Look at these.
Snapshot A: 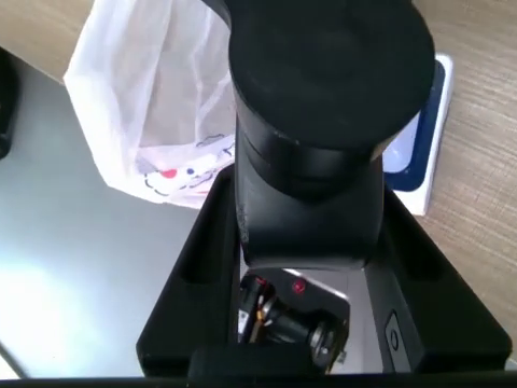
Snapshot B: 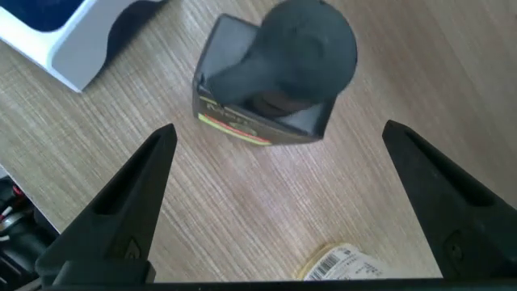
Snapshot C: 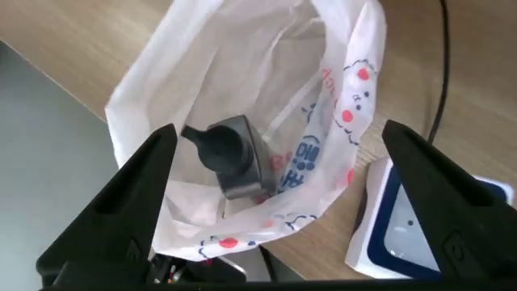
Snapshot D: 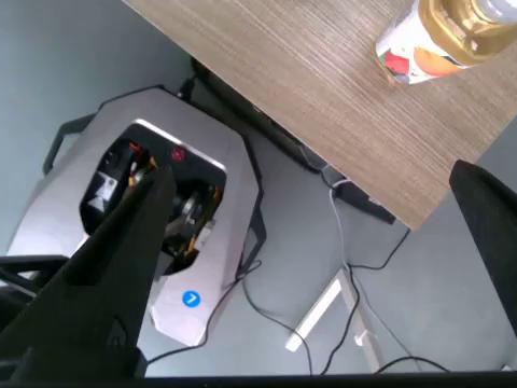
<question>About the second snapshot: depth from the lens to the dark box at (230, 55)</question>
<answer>10.6 centimetres.</answer>
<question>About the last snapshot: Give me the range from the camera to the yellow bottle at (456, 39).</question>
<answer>21.7 centimetres.</answer>
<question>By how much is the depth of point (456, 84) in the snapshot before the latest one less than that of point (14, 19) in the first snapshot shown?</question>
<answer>24.2 centimetres.</answer>
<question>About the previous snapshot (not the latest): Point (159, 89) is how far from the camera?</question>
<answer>29.9 centimetres.</answer>
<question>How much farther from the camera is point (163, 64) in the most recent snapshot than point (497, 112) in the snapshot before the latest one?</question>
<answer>76.2 centimetres.</answer>
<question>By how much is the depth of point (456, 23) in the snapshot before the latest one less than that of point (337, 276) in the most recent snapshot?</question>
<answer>87.0 centimetres.</answer>
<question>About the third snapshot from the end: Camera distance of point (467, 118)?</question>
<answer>24.9 centimetres.</answer>
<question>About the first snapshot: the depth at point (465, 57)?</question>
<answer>26.9 centimetres.</answer>
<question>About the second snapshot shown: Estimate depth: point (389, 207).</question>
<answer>23.8 centimetres.</answer>
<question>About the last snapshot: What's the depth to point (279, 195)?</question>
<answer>108.8 centimetres.</answer>
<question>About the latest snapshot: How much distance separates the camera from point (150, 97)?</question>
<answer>90.4 centimetres.</answer>
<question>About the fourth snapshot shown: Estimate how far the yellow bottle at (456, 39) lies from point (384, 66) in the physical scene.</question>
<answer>11.5 centimetres.</answer>
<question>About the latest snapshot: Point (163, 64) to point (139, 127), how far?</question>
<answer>23.4 centimetres.</answer>
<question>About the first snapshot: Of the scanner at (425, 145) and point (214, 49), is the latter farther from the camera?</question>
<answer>Yep.</answer>
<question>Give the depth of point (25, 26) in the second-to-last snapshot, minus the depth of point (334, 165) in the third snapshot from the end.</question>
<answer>15.1 centimetres.</answer>
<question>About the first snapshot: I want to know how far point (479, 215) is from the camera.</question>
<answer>26.9 centimetres.</answer>
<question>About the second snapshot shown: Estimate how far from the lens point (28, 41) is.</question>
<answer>13.3 centimetres.</answer>
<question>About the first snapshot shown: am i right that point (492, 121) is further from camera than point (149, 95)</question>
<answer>Nope.</answer>
